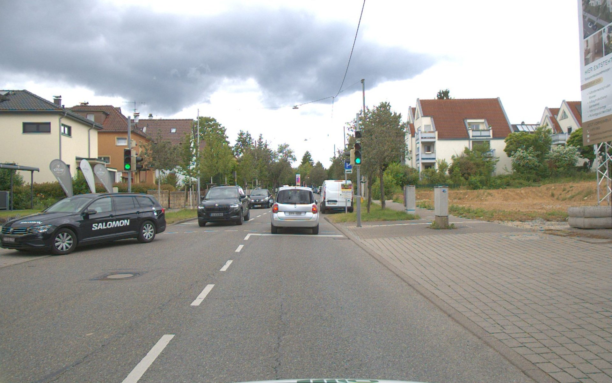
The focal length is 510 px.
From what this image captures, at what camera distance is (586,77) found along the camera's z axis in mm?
16401

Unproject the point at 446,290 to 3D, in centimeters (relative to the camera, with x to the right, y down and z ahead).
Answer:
(208, 150, 795)

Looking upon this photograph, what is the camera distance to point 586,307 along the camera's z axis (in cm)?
658

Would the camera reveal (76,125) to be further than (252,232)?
Yes

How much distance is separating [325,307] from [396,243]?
7.85 metres

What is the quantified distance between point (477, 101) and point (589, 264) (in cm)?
7005

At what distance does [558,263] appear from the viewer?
395 inches

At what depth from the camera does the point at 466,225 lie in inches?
751

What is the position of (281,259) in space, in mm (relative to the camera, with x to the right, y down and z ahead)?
(-670, 1535, 11685)

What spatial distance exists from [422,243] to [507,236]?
8.71 ft

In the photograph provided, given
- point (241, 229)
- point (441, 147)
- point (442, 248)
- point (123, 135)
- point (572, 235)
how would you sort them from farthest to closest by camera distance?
point (441, 147) → point (123, 135) → point (241, 229) → point (572, 235) → point (442, 248)

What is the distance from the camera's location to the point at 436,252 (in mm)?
12213

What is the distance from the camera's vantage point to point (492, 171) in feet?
202

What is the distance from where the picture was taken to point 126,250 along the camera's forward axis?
14040 mm

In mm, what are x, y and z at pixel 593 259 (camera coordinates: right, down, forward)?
(5705, 1364, 10391)

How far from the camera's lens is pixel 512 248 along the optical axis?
12.3 metres

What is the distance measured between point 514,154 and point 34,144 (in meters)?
52.9

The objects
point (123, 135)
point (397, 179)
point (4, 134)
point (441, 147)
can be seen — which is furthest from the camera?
point (441, 147)

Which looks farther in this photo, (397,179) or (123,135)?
(397,179)

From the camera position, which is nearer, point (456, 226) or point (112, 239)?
point (112, 239)

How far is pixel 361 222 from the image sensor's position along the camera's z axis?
22725 mm

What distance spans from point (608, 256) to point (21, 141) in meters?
38.2

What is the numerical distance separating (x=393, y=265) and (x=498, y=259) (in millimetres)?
2246
